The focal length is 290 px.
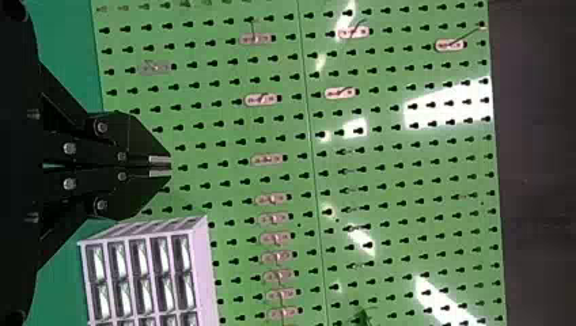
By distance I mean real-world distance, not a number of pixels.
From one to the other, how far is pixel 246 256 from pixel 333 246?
22.3 cm

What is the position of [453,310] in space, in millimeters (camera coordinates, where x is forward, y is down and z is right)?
(783, 392, 448)

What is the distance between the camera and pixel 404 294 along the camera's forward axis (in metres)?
0.772

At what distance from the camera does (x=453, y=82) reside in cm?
75.7

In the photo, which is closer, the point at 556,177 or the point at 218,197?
the point at 218,197

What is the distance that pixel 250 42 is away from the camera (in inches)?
28.37

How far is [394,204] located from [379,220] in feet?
0.189

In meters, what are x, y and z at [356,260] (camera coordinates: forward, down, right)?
(0.760, 0.247, 0.181)

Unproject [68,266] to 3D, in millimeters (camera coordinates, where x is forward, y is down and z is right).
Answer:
(539, 189, -405)

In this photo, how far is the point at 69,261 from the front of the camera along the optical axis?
0.543 meters

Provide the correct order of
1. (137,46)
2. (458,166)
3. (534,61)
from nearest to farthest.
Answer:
(137,46)
(458,166)
(534,61)

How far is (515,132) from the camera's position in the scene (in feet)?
2.754

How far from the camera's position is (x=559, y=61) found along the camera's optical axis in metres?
0.833

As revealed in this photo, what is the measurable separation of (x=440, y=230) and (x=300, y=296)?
40.8cm

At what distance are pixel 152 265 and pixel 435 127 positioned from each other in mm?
738

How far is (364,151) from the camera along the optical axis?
75.0 cm

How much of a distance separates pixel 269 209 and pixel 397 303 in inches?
16.66

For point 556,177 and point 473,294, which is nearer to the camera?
point 473,294

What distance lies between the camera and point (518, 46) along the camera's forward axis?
2.697 ft

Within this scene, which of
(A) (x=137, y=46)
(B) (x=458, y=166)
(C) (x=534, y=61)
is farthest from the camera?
(C) (x=534, y=61)

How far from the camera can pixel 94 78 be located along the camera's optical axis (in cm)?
67.9

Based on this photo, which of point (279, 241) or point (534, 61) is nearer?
point (279, 241)

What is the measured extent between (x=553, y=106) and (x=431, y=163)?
0.425 m
